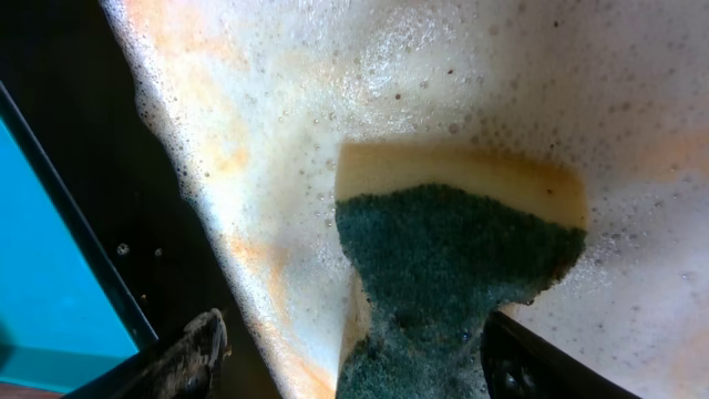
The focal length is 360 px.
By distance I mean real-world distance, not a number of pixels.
The segment joining the point at (168, 64) and the point at (401, 298) has a length of 8.8 cm.
The point at (117, 44) is at a depth of 10.0 cm.
The point at (264, 268) and the point at (260, 297) sit about 1.2 cm from each other.
The image puts the point at (264, 268) at a depth of 12.2 cm.
